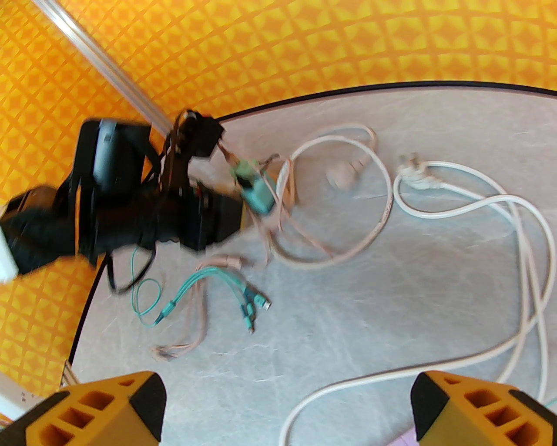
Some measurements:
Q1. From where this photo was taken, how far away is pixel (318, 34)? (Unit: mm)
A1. Approximately 417 millimetres.

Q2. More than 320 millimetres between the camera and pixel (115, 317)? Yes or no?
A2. Yes

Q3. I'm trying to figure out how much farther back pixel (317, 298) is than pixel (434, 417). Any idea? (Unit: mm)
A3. I'd say 253 millimetres.

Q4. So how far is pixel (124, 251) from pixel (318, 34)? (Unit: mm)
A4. They're about 607 millimetres apart.

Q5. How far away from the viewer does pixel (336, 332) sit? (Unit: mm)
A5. 291 millimetres or so.

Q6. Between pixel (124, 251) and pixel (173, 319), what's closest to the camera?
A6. Pixel (173, 319) is closest.

